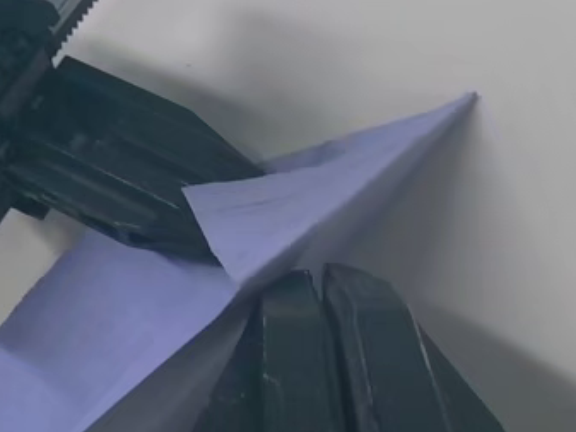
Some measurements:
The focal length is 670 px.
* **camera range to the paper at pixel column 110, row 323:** 5.6 inches
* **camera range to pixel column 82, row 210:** 5.4 inches
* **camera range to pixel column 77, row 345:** 5.7 inches
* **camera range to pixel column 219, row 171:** 5.5 inches
